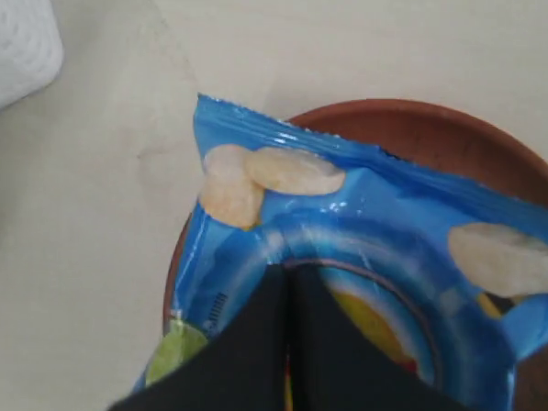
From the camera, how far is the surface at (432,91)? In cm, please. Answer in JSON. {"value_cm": 17.7}
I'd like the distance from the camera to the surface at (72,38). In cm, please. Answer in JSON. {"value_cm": 20.5}
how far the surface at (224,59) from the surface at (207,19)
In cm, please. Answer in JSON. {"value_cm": 2.1}
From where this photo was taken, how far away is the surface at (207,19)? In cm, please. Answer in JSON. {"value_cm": 19.6}
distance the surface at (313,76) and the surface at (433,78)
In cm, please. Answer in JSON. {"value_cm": 4.8}
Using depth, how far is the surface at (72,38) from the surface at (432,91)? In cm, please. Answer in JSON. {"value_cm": 16.0}
